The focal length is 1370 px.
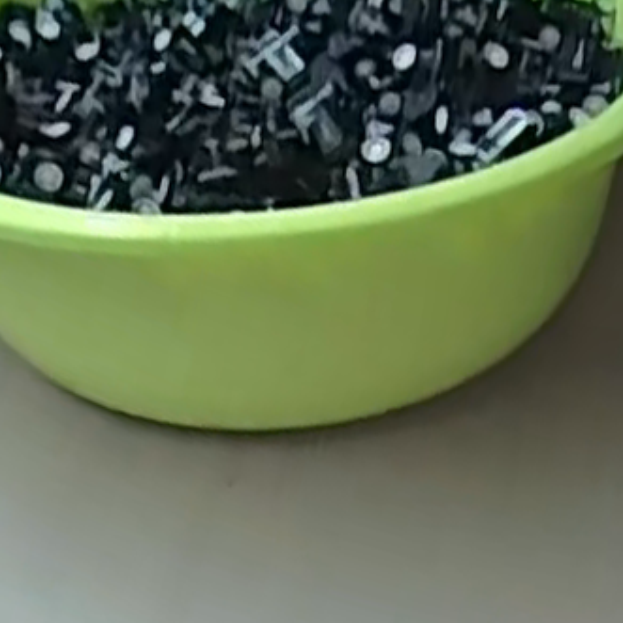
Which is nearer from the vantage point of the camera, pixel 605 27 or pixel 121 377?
pixel 121 377

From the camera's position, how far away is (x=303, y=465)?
0.494 meters

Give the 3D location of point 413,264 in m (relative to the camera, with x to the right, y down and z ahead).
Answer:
(0.032, -0.015, 0.438)

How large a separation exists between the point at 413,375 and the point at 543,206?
0.280 ft

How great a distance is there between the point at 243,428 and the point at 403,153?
11.5 cm

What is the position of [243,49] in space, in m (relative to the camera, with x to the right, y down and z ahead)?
(-0.027, -0.106, 0.566)

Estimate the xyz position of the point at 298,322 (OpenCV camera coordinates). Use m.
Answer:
(-0.004, 0.004, 0.450)

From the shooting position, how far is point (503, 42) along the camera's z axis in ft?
1.780

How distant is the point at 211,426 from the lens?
502 mm

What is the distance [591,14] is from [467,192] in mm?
203

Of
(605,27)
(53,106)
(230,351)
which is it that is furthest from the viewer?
(605,27)

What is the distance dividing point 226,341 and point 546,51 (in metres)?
0.196

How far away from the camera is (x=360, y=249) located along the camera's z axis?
42.0 centimetres

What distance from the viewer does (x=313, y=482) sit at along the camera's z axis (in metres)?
0.494

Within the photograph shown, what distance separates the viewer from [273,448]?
1.631ft

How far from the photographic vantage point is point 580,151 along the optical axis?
443mm

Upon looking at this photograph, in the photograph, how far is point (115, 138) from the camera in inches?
19.58

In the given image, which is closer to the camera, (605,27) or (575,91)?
(575,91)

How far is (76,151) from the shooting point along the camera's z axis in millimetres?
479

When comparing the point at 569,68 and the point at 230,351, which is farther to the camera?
the point at 569,68

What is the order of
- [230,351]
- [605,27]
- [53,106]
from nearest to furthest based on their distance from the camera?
[230,351]
[53,106]
[605,27]

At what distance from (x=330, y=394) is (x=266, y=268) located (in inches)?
3.40

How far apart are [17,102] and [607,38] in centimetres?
24.7
